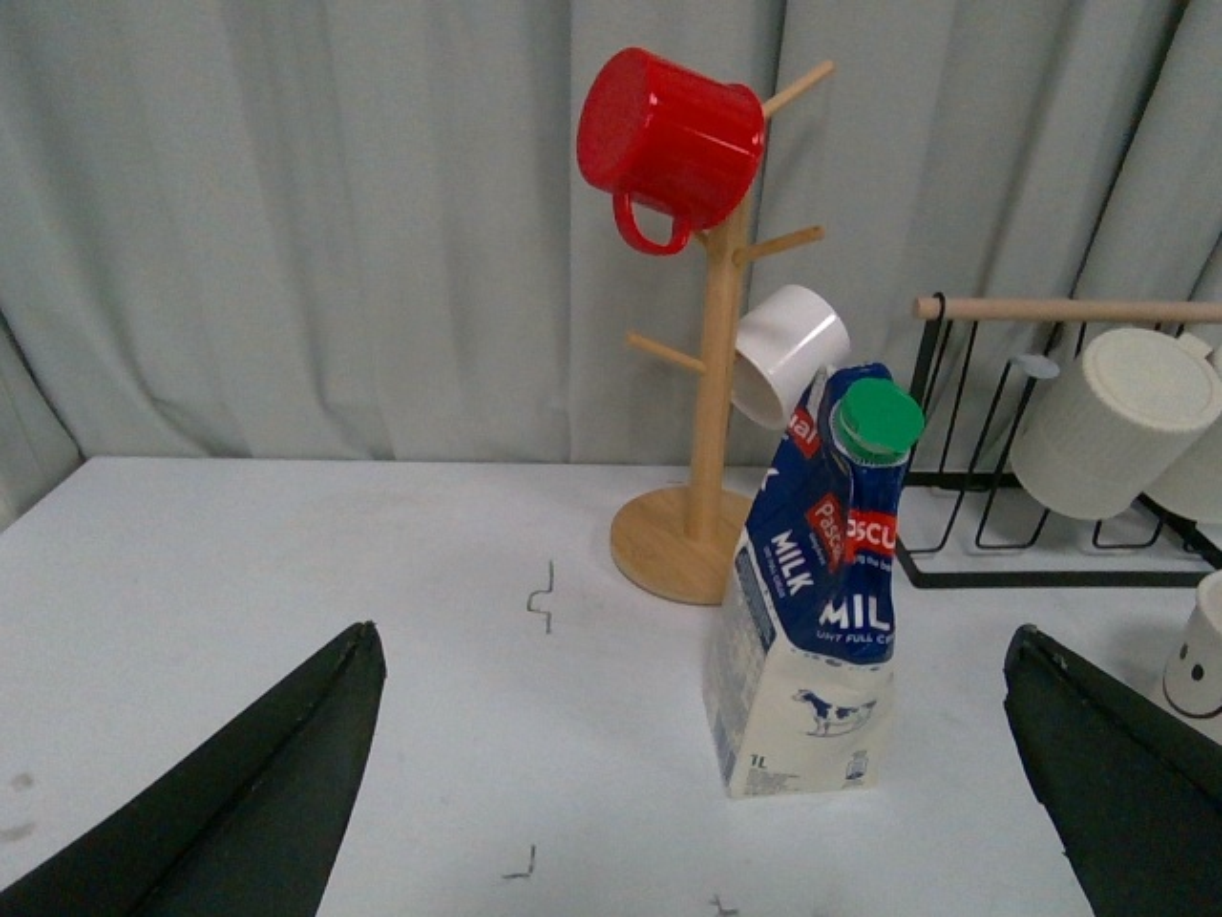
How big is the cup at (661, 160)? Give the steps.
Real size ≈ 8.4 cm
Opposite edges: (631, 245), (694, 71)
Size in pixels = √((694 − 631)² + (245 − 71)²) = 185 px
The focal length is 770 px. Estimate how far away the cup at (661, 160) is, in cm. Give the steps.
Distance = focal length × real size / size in pixels = 770 × 8.4 / 185 = 35.0 cm
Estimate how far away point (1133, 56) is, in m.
0.451
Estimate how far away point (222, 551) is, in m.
0.536
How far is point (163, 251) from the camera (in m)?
0.518
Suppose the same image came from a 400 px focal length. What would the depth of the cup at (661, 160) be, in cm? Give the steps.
Distance = focal length × real size / size in pixels = 400 × 8.4 / 185 = 18.2 cm
